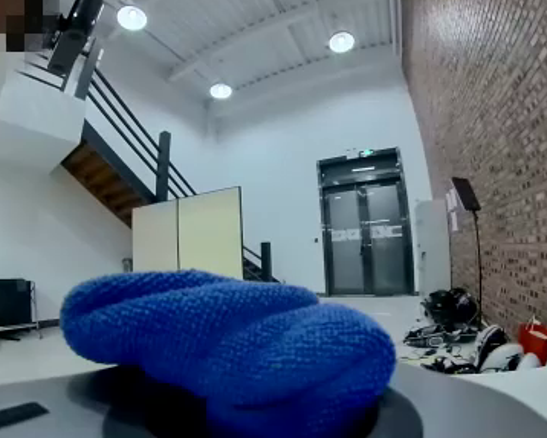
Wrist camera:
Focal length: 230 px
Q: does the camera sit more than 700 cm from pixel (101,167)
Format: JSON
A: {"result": false}
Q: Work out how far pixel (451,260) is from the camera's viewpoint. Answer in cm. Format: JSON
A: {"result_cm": 324.3}
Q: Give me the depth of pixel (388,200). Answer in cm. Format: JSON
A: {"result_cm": 477.8}
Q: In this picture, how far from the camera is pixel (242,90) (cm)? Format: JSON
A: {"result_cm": 642.7}
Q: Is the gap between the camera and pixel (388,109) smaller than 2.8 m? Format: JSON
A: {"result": false}
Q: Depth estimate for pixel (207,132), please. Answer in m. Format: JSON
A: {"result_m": 6.559}
